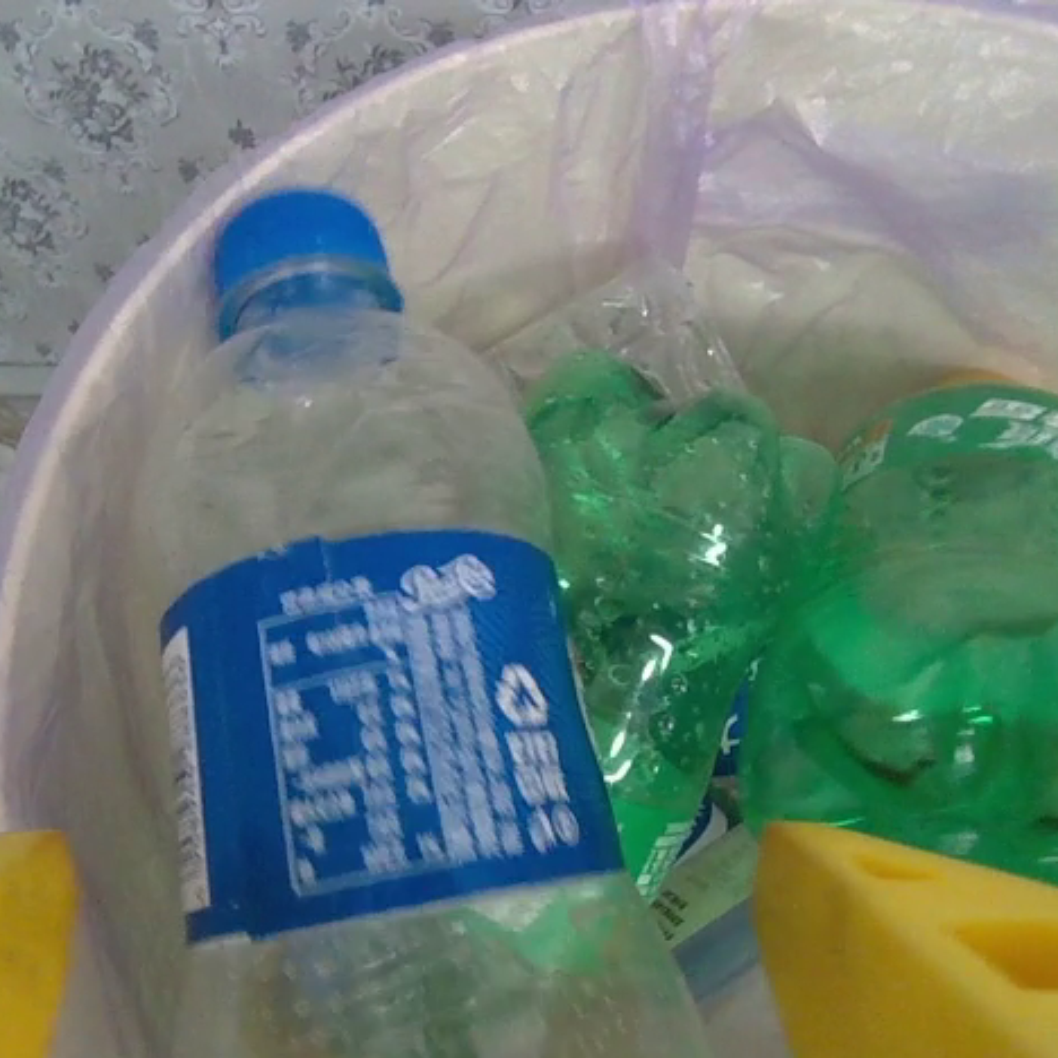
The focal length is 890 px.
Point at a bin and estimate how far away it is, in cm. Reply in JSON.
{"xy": [871, 179], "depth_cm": 20.5}
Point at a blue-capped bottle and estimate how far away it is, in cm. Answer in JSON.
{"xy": [394, 801], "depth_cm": 9.2}
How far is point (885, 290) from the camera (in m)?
0.229
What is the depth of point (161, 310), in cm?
14.8
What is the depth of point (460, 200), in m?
0.195
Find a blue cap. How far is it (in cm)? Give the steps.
Location: (292, 224)
Opposite edges: (215, 249), (373, 227)
Size in pixels = √((373 - 215)² + (249 - 227)²) = 160 px
Physical size ≈ 2.8 cm
Depth = focal length × physical size / size in pixels = 890 × 2.8 / 160 = 15.6 cm
